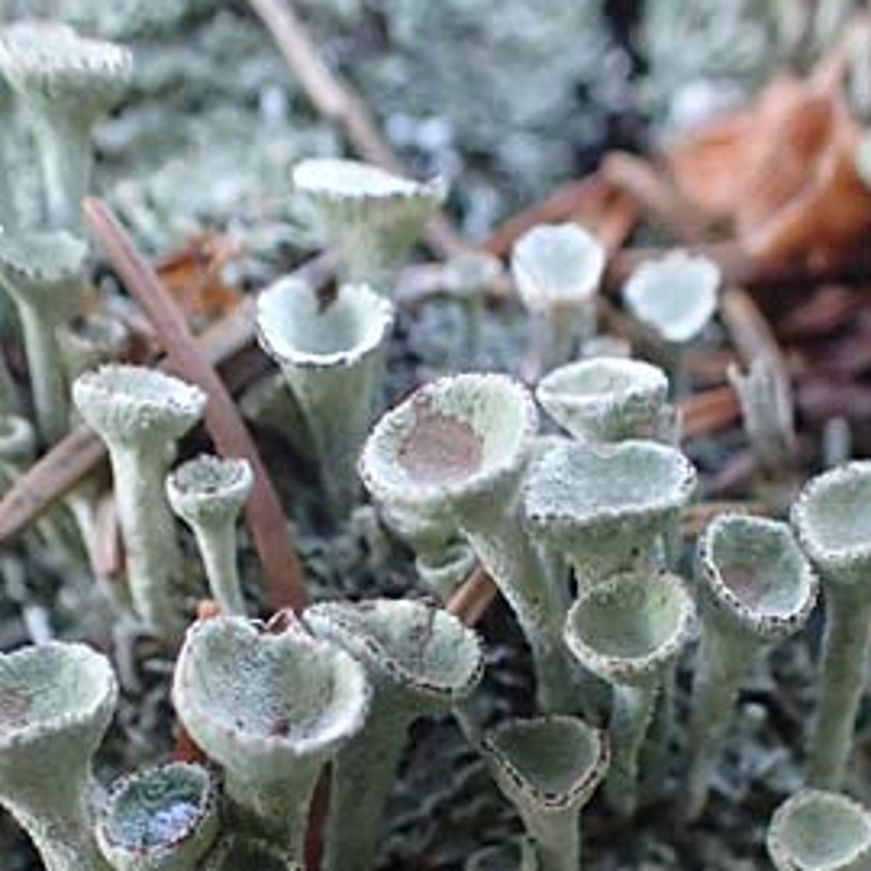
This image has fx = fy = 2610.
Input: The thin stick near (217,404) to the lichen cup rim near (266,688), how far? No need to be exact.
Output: 2 cm
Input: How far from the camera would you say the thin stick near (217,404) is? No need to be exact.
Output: 9 cm
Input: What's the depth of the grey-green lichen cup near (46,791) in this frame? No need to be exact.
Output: 8 cm
